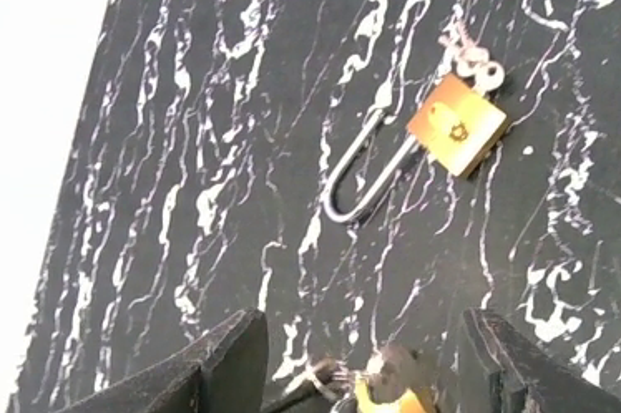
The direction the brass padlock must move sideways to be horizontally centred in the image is left.
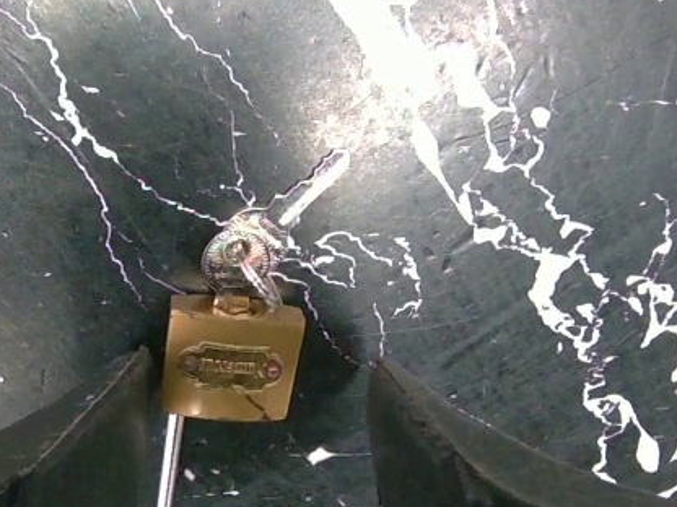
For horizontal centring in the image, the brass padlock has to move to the right.
